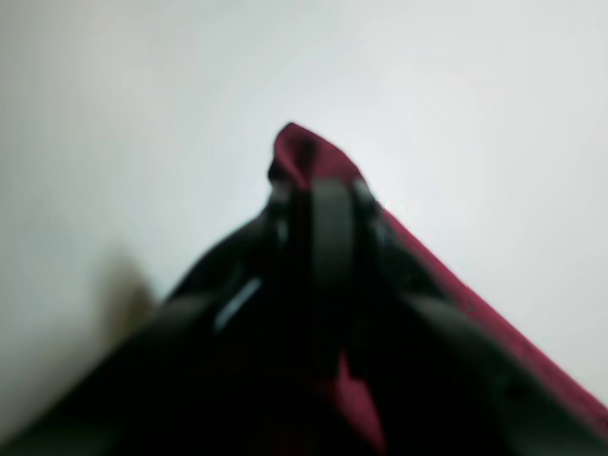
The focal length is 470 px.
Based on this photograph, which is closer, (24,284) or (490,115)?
(24,284)

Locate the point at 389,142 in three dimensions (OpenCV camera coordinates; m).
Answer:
(0.039, -0.039, 0.217)

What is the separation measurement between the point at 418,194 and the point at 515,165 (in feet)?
0.22

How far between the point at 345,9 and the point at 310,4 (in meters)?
0.02

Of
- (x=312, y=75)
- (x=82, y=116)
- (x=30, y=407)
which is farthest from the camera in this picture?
(x=312, y=75)

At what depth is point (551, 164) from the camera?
250 millimetres

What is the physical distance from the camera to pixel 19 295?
145 mm

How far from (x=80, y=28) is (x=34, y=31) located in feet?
0.05

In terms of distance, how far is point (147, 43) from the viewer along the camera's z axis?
0.621 ft

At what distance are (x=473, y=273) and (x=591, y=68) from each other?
18.0cm

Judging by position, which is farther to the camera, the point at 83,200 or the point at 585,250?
the point at 585,250

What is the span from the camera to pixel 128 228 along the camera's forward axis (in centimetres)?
16.3

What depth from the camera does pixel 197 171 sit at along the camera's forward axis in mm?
179

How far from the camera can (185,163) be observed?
178 millimetres

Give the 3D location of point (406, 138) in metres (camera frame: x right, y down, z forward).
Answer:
(0.048, -0.042, 0.222)

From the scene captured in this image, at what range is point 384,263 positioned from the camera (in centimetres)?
8.9

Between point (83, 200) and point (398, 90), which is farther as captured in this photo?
point (398, 90)

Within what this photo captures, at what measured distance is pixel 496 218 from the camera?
22.4 cm

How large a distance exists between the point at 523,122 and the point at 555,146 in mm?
23

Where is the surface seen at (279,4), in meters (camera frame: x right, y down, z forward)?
(-0.011, -0.103, 0.221)

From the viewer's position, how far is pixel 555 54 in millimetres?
285

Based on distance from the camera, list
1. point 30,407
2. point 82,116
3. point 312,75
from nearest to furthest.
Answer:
point 30,407 < point 82,116 < point 312,75

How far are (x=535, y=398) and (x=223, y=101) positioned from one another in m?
0.16
